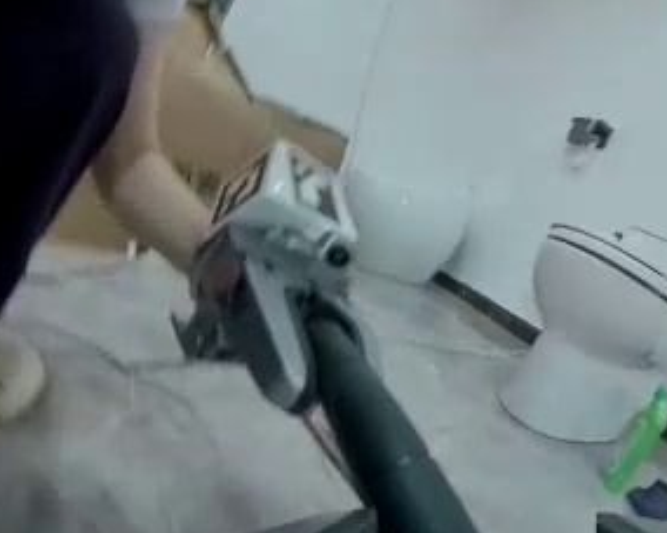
### How much farther from the camera is pixel column 560, row 245 than pixel column 360, row 416? Tell me briefly.
By about 42.1 cm.

### Of the two, pixel column 661, row 466 and pixel column 578, row 172, which is closest to the camera? Answer in a sentence.
Pixel column 661, row 466 is closer to the camera.

### Looking at this photo, what's the depth of pixel column 332, row 341? Tell me briefly.
About 19.4 cm from the camera.

### What is the true 3D distance from pixel column 560, row 245 to pixel column 578, row 172? Tell me briefly.
Looks like 115.0 cm.

### Distance of pixel column 501, row 250 from the lens? Tell me briefly.
Maybe 168.9 cm.

### How far off is pixel column 503, row 527 from whoever took this picture? Answer in a sentence.
I'd say 35.3 cm.

### Estimate, in the real 3D scene, the distance from pixel column 501, row 250 to pixel column 503, row 527. Tell me briefly.
approx 154.8 cm

